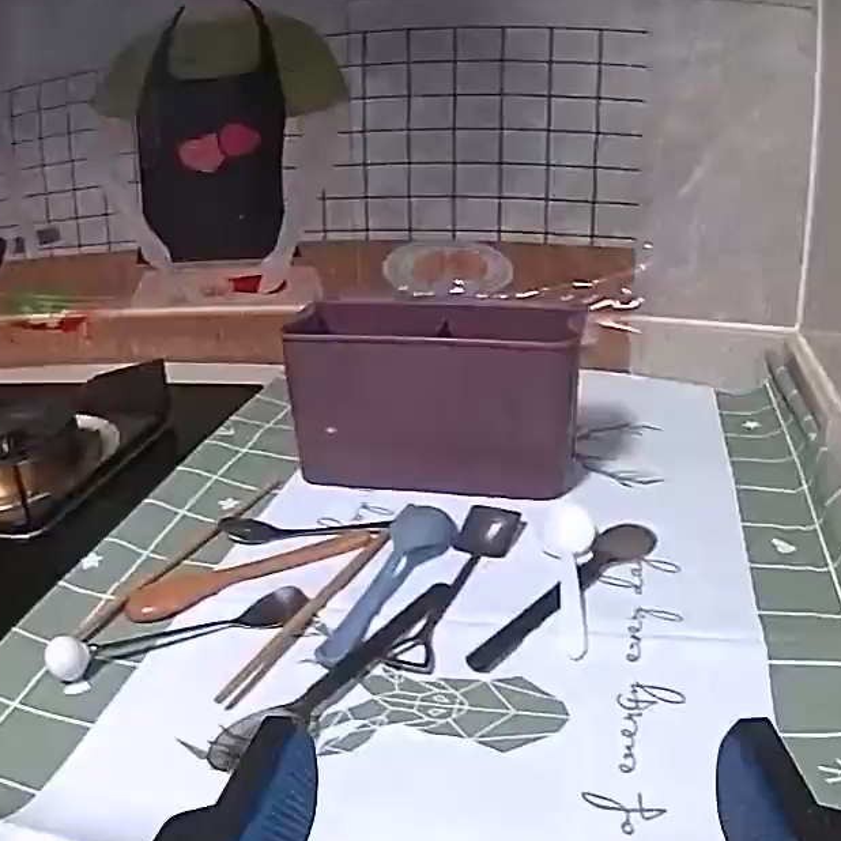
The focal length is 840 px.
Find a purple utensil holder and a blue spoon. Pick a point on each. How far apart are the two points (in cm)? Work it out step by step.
Purple utensil holder: pixel (404, 395), depth ≈ 50.8 cm
Blue spoon: pixel (421, 530), depth ≈ 46.8 cm
Gap across the image ≈ 8.3 cm
Depth gap = 50.8 − 46.8 = 4.0 cm
Distance = √(gap across the image² + depth gap²) = √(8.3² + 4.0²) = 9.2 cm
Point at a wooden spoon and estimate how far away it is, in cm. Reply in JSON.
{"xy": [178, 591], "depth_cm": 42.5}
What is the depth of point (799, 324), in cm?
69.4
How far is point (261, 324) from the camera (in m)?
0.756
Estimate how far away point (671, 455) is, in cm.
58.9
